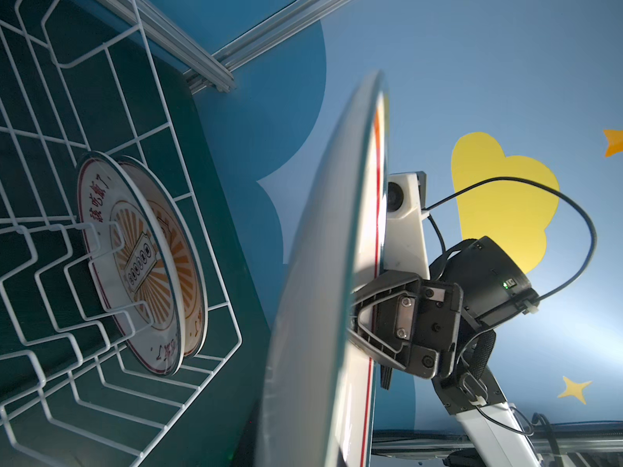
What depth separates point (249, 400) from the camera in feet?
1.669

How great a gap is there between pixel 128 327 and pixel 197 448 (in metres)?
0.226

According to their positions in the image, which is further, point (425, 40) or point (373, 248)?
point (425, 40)

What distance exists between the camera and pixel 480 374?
27.7 centimetres

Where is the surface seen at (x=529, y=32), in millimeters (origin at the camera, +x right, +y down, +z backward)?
(382, -331, -551)

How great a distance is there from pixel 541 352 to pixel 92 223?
2.886 ft

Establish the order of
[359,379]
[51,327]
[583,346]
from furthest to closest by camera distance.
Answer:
[583,346]
[51,327]
[359,379]

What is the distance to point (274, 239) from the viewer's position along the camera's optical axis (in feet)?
2.292

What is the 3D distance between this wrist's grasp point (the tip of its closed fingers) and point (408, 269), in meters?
0.158

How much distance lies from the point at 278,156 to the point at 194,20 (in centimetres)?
28.3

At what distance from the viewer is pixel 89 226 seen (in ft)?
0.835

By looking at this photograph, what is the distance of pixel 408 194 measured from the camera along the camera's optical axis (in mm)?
209

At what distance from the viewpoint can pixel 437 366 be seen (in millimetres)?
189

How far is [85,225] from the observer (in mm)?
254

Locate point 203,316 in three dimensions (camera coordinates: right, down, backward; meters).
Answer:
(-0.095, 0.069, -0.215)

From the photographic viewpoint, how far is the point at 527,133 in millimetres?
578

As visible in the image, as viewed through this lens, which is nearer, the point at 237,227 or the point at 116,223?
the point at 116,223

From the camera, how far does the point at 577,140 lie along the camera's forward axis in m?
0.568

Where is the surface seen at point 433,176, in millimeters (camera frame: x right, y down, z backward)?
(260, -111, -615)

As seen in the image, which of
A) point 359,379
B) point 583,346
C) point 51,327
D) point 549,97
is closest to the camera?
point 359,379

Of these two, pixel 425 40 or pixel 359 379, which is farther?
pixel 425 40

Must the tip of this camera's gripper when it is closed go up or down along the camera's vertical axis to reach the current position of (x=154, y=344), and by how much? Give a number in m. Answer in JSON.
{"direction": "down", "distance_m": 0.046}

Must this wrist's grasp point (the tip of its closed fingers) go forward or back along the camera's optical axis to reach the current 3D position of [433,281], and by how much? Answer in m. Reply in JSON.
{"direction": "forward", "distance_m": 0.111}

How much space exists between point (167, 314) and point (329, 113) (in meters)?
0.538

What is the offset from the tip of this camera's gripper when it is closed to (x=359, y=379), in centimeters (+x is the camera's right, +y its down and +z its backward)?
(4.4, 3.6, -9.2)

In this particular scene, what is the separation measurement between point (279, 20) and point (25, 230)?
568 millimetres

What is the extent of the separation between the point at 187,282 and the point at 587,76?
2.428ft
